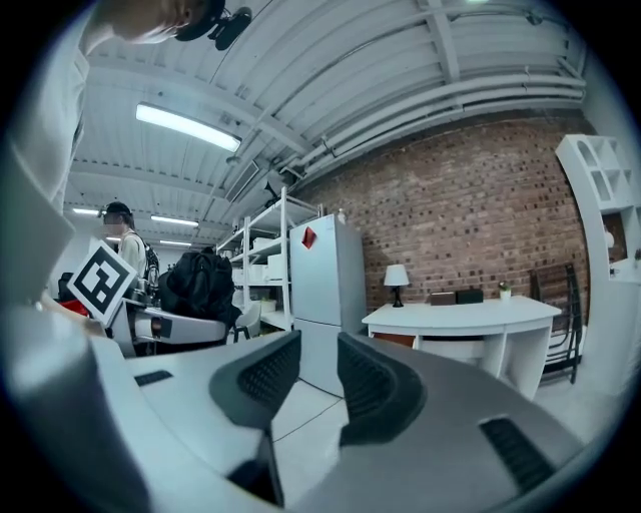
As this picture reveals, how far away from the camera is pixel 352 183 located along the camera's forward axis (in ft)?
5.939

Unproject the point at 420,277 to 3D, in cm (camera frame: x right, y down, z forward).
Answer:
(90.4, 19.4, 122.5)

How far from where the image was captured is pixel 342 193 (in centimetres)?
189.5

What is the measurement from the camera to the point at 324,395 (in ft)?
3.381

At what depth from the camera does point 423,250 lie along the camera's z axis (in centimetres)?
123.1

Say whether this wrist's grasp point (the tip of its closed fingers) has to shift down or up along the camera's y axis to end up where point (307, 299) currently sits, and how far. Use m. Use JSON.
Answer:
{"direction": "down", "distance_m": 0.312}

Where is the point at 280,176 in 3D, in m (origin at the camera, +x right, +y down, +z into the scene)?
(-0.633, -1.248, 2.180)

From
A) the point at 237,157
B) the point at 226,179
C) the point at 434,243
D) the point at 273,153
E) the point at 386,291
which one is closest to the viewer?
the point at 434,243

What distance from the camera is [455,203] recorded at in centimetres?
105.4

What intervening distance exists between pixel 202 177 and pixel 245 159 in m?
1.091

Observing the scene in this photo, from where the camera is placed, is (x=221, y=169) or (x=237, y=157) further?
(x=221, y=169)

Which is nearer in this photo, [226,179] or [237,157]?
[237,157]

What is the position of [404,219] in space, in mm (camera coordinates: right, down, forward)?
(824, -357, 1366)

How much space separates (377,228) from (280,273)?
3.626 ft

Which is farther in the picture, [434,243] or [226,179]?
[226,179]

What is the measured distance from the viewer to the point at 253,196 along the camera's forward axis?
3196 millimetres

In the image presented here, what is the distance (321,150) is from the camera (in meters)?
1.639

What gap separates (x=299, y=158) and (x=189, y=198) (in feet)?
10.100

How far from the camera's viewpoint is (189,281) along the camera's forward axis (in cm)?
14.8

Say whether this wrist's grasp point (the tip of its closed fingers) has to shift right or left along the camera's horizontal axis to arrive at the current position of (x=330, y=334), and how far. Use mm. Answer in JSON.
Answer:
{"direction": "right", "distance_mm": 76}

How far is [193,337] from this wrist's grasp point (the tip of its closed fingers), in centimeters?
13.6

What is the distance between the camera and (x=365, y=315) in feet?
4.647

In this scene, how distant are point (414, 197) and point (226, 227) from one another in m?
5.443

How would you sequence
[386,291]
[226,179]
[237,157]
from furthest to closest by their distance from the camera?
[226,179] > [237,157] > [386,291]

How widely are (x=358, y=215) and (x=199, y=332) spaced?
5.804ft

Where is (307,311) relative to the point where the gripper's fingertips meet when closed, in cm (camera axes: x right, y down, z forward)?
(-10.4, 41.7, 112.8)

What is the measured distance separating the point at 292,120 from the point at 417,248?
2.163 m
